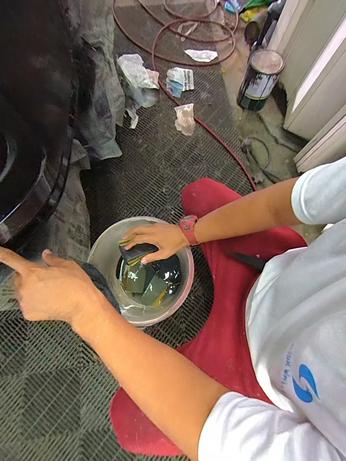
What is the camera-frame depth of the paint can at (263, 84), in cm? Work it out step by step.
Edges: (272, 50), (244, 109)
Physical size parallel to the image plane: about 33.3 cm
Apparent size = sqrt((272 - 244)^2 + (109 - 50)^2) = 65 px
Focal length: about 200 px
Depth = focal length * physical size / apparent size = 200 * 33.3 / 65 = 102.5 cm
